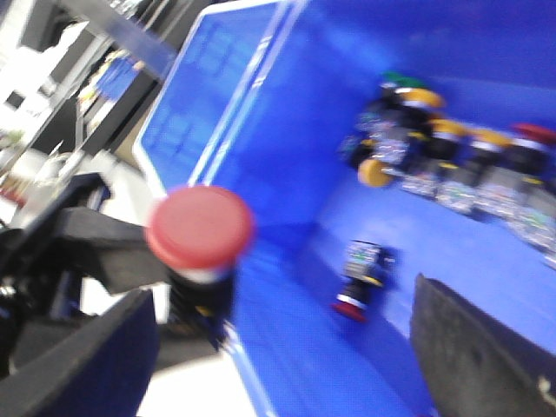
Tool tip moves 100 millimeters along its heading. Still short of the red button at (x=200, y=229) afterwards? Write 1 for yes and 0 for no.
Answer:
0
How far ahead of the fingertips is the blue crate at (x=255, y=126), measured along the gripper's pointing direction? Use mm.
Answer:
386 millimeters
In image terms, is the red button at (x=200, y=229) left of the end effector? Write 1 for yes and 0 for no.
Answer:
1
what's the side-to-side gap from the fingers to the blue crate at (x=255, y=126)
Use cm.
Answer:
Left by 2.4 centimeters
